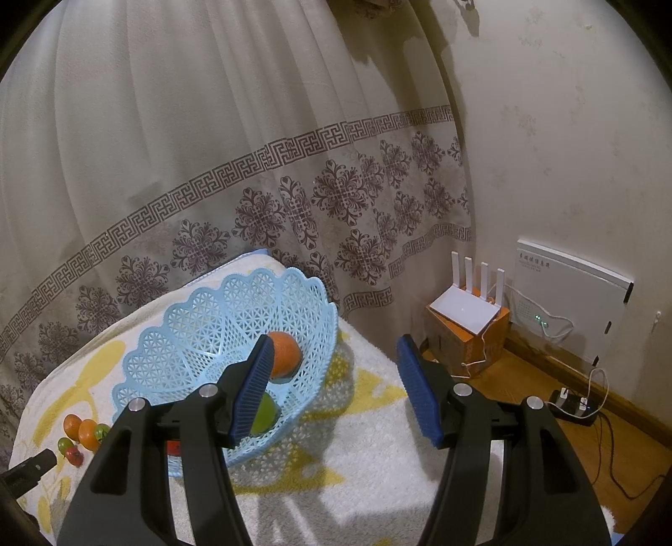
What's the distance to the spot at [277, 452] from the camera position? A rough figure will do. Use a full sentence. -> The estimated depth of the spot at [277, 452] from the camera is 6 inches.
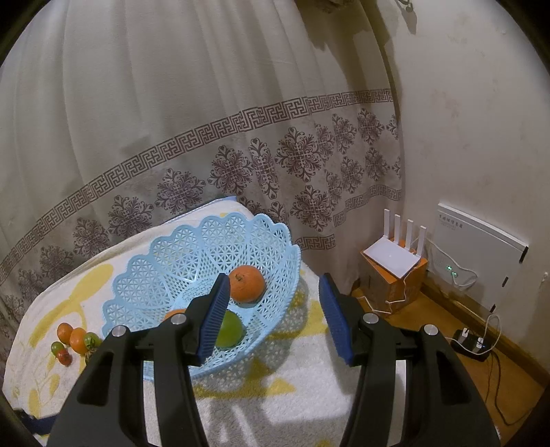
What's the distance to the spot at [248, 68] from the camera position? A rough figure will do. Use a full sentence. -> The estimated depth of the spot at [248, 68] from the camera is 15 inches.
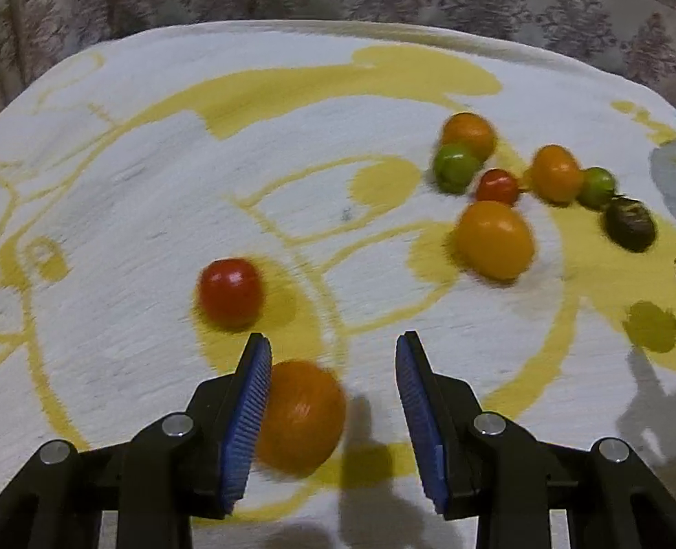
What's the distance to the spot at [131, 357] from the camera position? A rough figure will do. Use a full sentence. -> The estimated depth of the spot at [131, 357] from the camera is 6 inches.
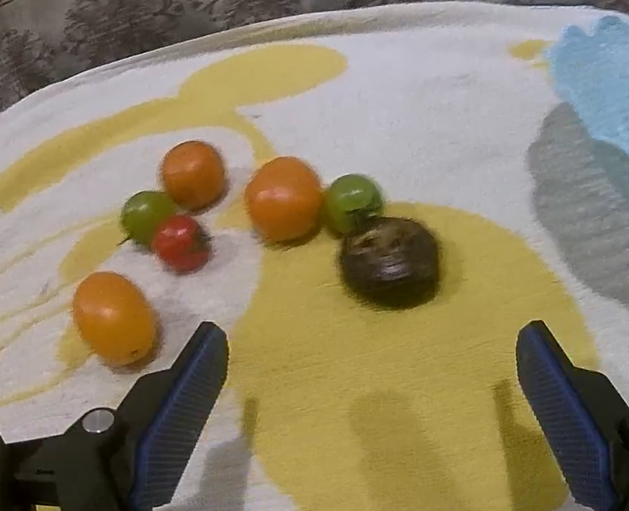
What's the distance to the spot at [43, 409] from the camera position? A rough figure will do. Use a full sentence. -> The estimated depth of the spot at [43, 409] from the camera is 7 inches.
